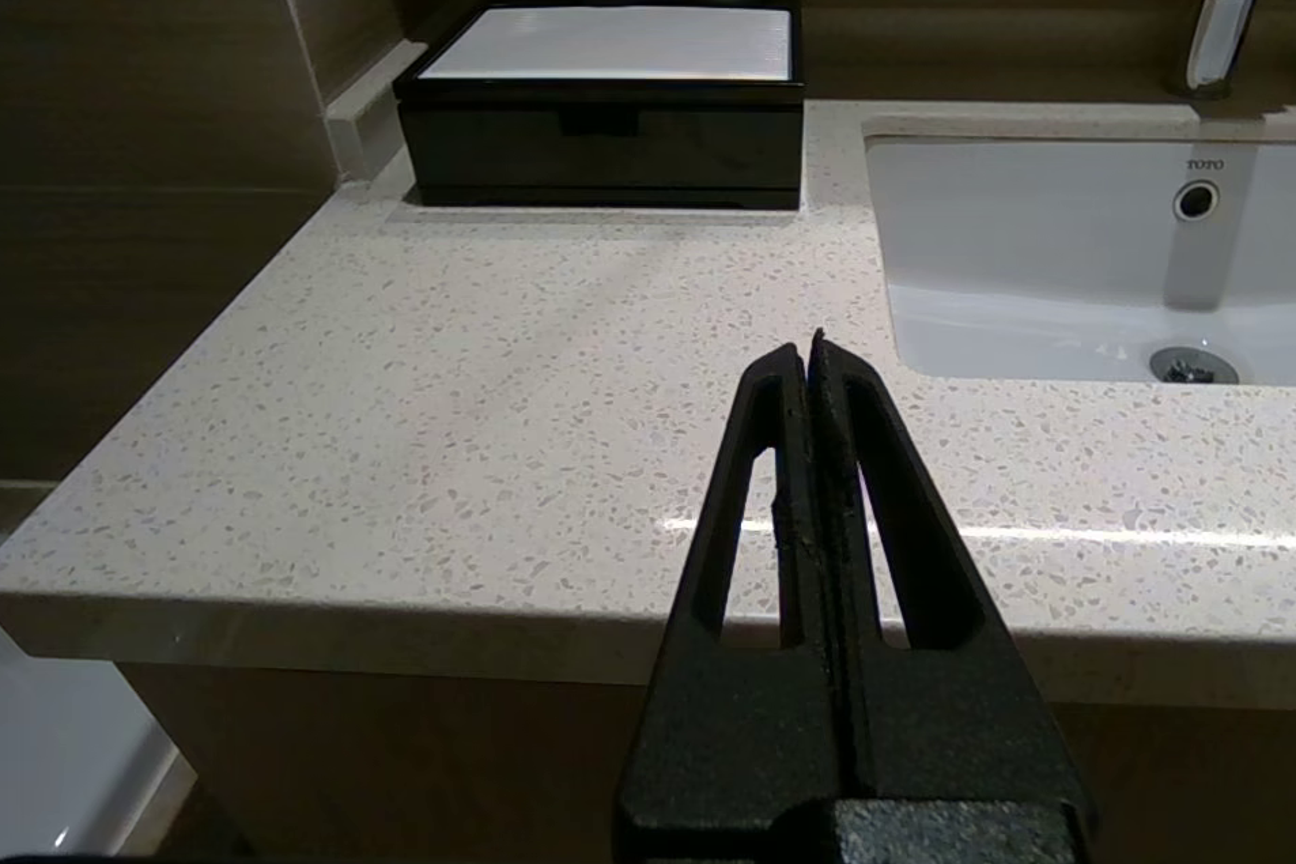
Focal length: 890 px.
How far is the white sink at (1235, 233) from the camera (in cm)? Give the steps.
True size ~ 15.6 cm
Edges: (1232, 367), (1237, 145)
Size in pixels = sqrt((1237 - 1232)**2 + (367 - 145)**2) = 222 px
Distance from the camera = focal length * true size / size in pixels = 890 * 15.6 / 222 = 62.5 cm
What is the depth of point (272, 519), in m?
0.318
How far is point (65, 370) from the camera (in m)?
0.640
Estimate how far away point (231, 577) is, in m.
0.298
